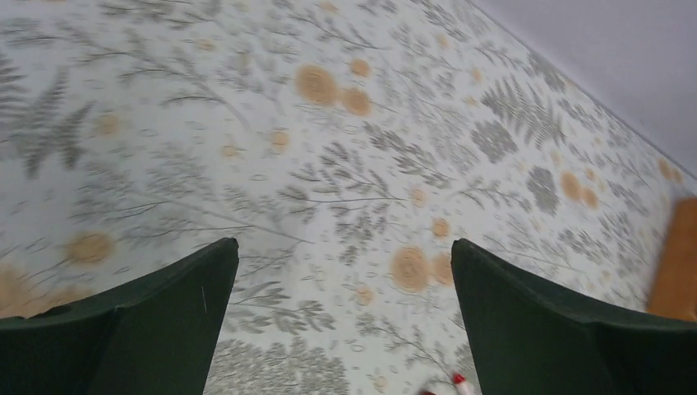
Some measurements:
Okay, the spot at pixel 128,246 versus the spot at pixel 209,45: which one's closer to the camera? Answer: spot at pixel 128,246
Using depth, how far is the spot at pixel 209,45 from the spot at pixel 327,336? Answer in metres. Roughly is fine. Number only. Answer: 0.24
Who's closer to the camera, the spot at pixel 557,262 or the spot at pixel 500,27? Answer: spot at pixel 557,262
